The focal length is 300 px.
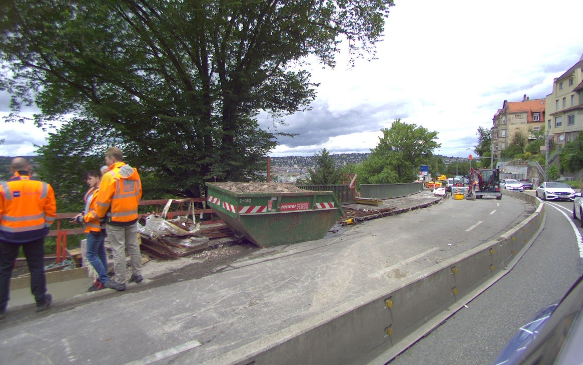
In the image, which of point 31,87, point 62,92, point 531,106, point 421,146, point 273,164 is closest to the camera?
point 31,87

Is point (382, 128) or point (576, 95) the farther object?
point (576, 95)

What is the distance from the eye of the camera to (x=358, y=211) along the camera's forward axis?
12410 millimetres

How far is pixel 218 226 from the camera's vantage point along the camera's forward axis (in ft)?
28.0

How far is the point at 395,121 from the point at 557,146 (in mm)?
37540

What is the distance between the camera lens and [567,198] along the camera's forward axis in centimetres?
2194

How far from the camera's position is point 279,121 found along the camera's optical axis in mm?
17605

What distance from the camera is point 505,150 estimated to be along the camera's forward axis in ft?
246

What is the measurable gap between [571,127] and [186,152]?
2654 inches

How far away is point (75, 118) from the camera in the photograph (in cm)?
1192

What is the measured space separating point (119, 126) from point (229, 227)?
4409 millimetres

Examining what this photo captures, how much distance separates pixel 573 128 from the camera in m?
51.4

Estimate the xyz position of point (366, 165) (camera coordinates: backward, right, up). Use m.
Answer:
(-38.84, 10.24, 1.72)

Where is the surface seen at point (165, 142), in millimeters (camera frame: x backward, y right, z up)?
(-10484, -4262, 1223)

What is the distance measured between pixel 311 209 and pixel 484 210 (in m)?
12.1

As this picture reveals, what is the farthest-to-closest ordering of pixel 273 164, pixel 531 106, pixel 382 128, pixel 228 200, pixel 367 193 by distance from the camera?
pixel 531 106 > pixel 382 128 > pixel 367 193 > pixel 273 164 > pixel 228 200

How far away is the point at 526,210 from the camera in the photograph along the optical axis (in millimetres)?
14664

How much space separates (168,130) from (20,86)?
4.47m

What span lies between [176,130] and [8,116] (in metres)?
4.64

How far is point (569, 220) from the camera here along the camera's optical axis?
429 inches

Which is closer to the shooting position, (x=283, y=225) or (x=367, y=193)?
(x=283, y=225)

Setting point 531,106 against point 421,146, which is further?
point 531,106

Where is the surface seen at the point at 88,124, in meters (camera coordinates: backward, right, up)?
(-11.06, -7.29, 1.92)
